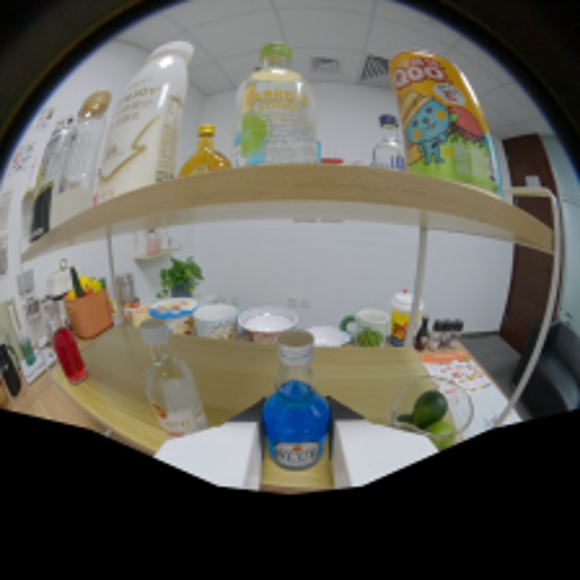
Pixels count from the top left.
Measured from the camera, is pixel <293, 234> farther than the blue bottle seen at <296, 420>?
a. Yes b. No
a.
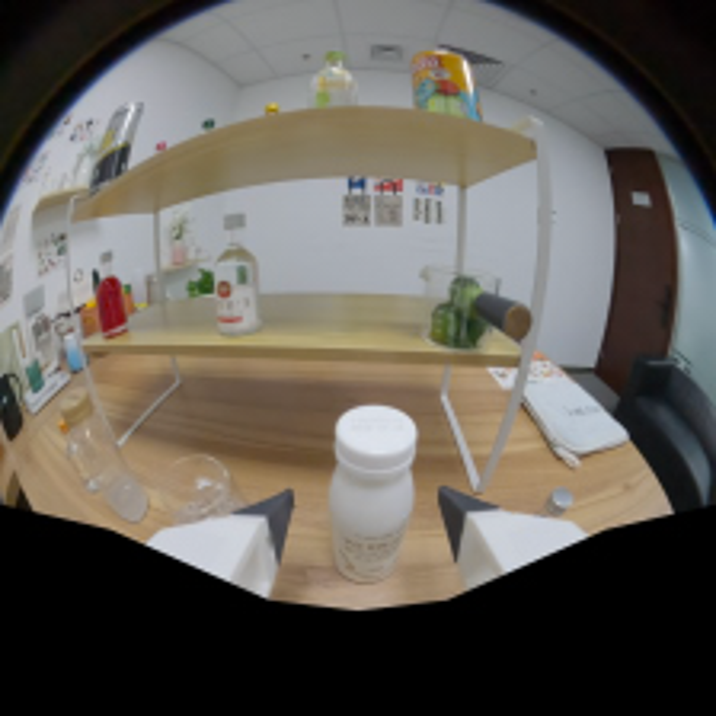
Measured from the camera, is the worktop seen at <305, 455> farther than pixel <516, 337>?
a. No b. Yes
b.
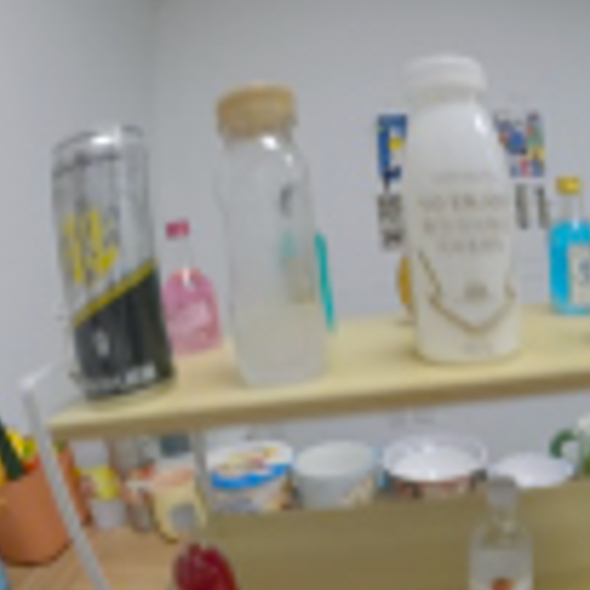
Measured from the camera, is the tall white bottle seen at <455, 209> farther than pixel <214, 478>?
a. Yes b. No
b.
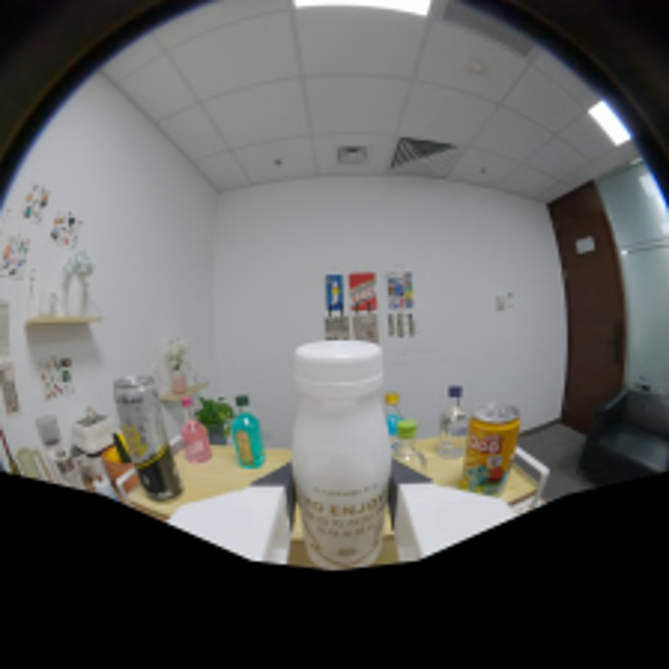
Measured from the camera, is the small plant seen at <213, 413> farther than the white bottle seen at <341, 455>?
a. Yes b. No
a.
